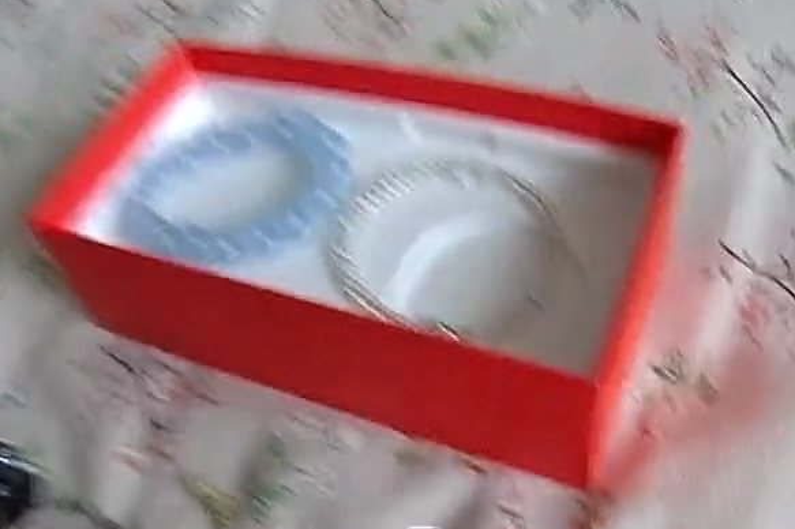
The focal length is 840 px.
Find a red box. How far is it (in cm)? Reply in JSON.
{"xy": [462, 396], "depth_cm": 21.2}
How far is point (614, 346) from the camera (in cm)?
18.7
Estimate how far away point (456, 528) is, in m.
0.227
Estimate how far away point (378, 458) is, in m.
0.243
